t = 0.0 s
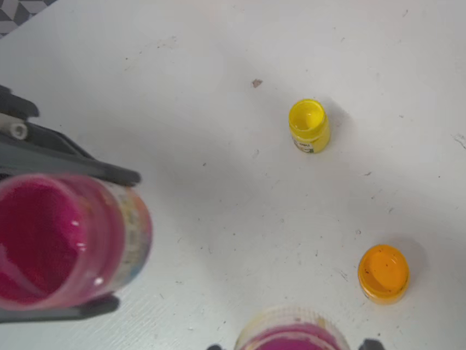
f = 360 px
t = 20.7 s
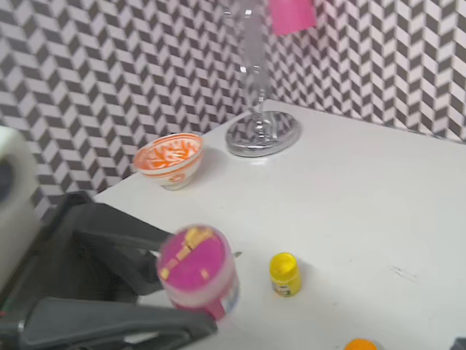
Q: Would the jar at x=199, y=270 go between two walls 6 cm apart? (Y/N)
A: Y
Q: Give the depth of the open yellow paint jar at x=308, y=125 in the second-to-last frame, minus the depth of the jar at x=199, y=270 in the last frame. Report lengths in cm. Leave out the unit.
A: 14.9
